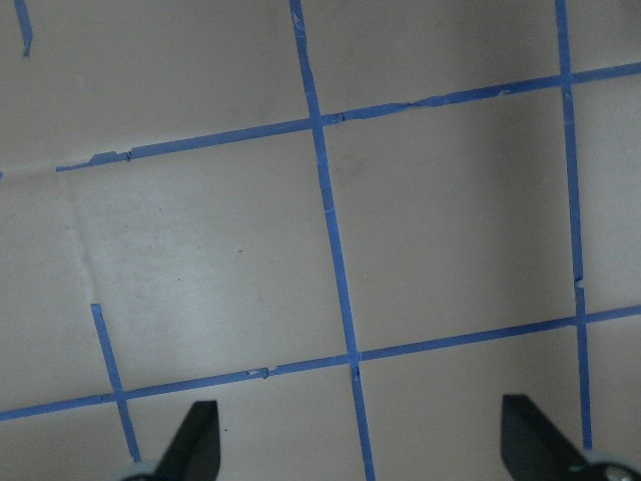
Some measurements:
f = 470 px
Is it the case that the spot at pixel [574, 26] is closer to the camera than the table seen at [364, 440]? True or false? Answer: true
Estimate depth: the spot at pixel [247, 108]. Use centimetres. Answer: about 43.4 centimetres
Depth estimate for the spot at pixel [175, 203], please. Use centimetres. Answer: about 45.0 centimetres
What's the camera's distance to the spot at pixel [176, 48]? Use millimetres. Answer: about 423 millimetres
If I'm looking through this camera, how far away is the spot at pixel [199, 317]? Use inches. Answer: about 18.6 inches
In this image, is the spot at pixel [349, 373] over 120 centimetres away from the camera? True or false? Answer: false
